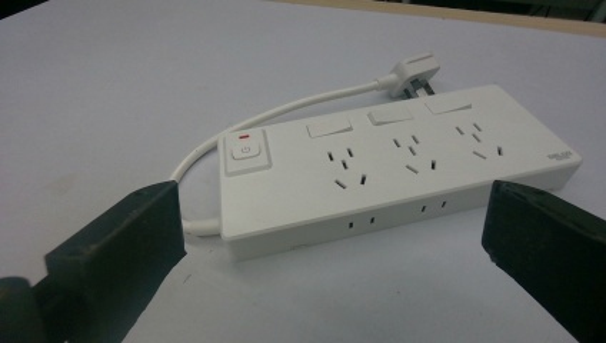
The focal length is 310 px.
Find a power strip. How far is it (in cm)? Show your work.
Location: (339, 175)
Edge pixels: (222, 199), (555, 135)
Size in pixels = √((555 − 222)² + (199 − 135)²) = 339 px
Real size ≈ 20.9 cm
Depth = focal length × real size ÷ size in pixels = 310 × 20.9 ÷ 339 = 19.1 cm
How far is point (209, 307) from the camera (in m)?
0.161
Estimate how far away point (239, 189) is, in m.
0.183
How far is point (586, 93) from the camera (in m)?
0.257
